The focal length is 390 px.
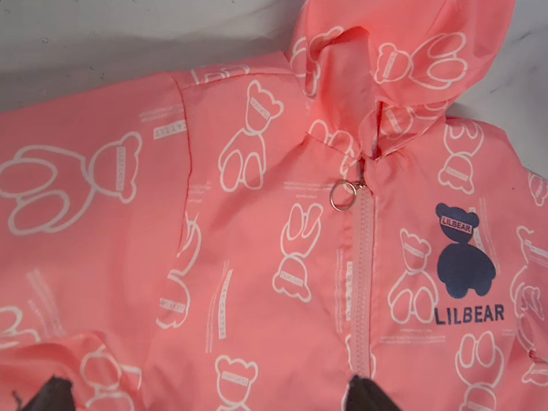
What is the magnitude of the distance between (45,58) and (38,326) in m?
0.141

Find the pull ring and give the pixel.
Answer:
(343, 193)

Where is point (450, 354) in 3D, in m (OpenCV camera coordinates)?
(0.140, 0.113, 0.348)

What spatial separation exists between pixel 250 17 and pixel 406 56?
0.400 ft

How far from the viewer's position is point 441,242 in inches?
13.61

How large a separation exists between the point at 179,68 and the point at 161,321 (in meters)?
0.151

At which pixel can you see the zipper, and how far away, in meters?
(361, 283), 0.310 meters

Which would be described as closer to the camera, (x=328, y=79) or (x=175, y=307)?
(x=175, y=307)

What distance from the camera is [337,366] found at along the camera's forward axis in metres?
0.291

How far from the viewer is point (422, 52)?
0.307 m

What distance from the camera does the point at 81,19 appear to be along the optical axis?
0.710ft

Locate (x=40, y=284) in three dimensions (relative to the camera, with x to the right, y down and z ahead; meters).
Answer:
(-0.101, 0.032, 0.157)

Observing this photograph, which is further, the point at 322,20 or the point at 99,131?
the point at 322,20

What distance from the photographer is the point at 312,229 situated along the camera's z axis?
283 millimetres

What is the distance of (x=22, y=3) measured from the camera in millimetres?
200

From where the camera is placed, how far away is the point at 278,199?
0.262 m

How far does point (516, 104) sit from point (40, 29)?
0.452 metres

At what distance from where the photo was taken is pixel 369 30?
290 millimetres

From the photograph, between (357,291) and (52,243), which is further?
(357,291)
